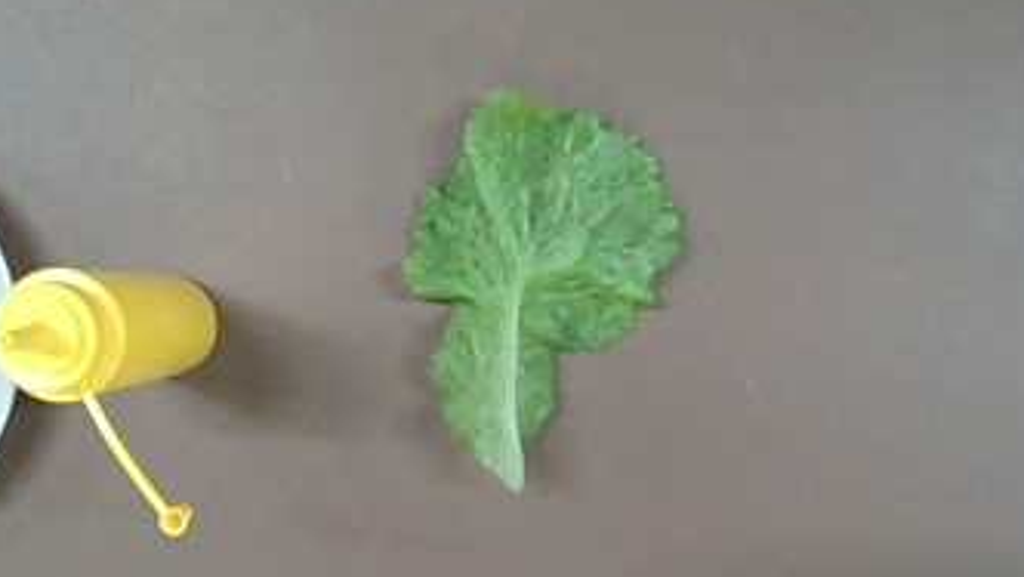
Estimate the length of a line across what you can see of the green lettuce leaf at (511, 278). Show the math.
Real size ≈ 13.8 cm
Edges: (438, 380), (618, 134)
Size in pixels = √((618 - 438)² + (380 - 134)²) = 305 px
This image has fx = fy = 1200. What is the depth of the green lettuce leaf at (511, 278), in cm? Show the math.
Distance = focal length · real size / size in pixels = 1200 · 13.8 / 305 = 54.3 cm
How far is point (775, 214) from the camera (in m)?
0.547
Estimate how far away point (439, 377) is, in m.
0.545
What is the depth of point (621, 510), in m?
0.565
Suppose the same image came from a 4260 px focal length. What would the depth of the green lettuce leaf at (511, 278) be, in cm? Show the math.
Distance = focal length · real size / size in pixels = 4260 · 13.8 / 305 = 192.7 cm
